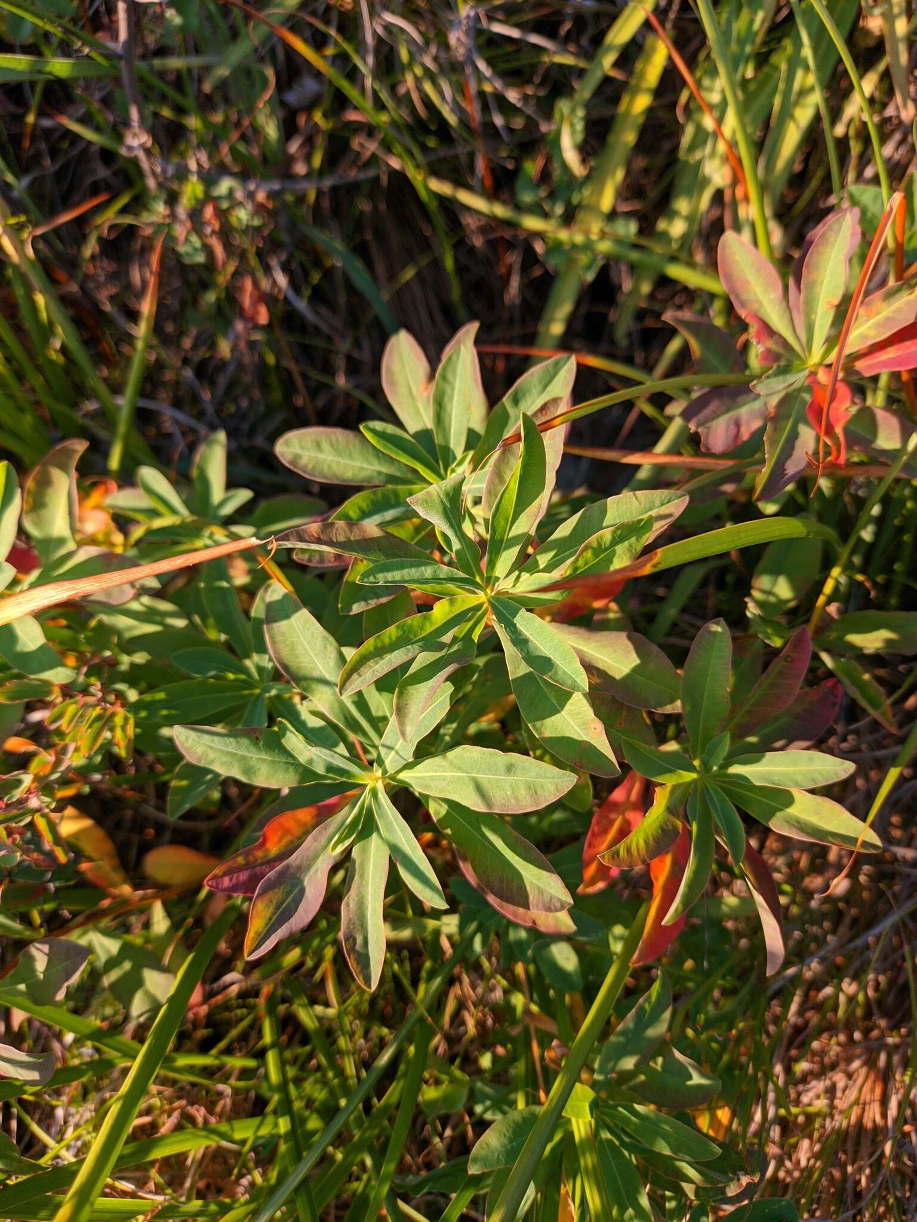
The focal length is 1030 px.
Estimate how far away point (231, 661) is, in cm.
30.7
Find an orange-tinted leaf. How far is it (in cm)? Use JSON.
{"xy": [271, 847], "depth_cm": 26.1}
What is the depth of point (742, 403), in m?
0.286
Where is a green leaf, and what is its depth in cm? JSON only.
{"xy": [366, 906], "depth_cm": 25.6}
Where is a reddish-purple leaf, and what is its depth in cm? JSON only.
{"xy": [292, 889], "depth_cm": 25.3}
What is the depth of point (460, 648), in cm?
24.3
